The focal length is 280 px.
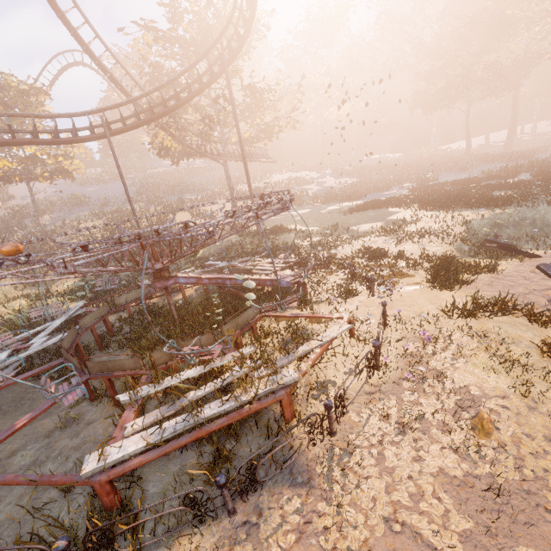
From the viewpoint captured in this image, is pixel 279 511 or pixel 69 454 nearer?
pixel 279 511

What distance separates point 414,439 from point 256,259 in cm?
1118

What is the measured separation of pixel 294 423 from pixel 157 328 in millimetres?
7154

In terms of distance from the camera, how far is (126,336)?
10.7 metres

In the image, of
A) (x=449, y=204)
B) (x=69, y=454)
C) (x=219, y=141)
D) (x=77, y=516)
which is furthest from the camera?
(x=219, y=141)

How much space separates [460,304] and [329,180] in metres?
41.1

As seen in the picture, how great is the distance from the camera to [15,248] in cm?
845

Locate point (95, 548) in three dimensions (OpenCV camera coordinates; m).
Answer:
(-2.49, 3.80, 3.83)

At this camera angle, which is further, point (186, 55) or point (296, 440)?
point (186, 55)

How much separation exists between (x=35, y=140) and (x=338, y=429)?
18741 mm

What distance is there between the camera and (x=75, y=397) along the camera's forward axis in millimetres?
5148

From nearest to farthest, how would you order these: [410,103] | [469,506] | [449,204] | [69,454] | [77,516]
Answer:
[469,506] < [77,516] < [69,454] < [449,204] < [410,103]

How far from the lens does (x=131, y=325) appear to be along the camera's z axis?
1135 centimetres

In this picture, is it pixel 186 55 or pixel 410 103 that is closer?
pixel 186 55

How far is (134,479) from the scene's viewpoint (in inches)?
191

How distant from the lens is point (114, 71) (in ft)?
205

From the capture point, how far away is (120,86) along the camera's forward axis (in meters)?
20.5

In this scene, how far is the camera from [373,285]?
9594 mm

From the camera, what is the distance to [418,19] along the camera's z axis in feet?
208

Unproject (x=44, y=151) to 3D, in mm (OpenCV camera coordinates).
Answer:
(-23559, -12591, 28078)

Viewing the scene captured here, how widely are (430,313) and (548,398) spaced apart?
129 inches

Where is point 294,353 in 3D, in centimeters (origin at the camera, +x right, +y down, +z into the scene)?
(43, 174, 616)

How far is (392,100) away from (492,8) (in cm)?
1897
